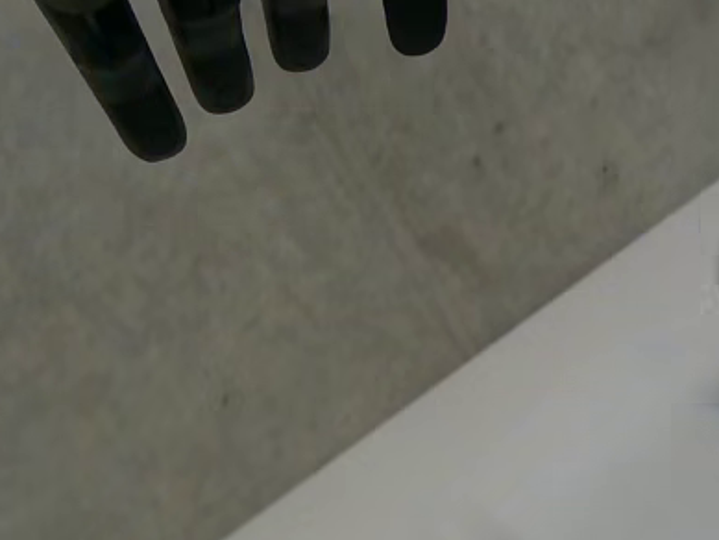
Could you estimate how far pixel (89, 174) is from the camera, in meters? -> Approximately 0.608m.
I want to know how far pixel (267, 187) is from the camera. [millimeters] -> 637mm from the camera.
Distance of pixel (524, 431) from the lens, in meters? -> The camera is 0.469m from pixel (524, 431).
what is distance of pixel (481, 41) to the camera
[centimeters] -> Estimated at 67.5cm.
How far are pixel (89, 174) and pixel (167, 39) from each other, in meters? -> Best guess: 0.125m.
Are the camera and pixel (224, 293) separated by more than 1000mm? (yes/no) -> No.
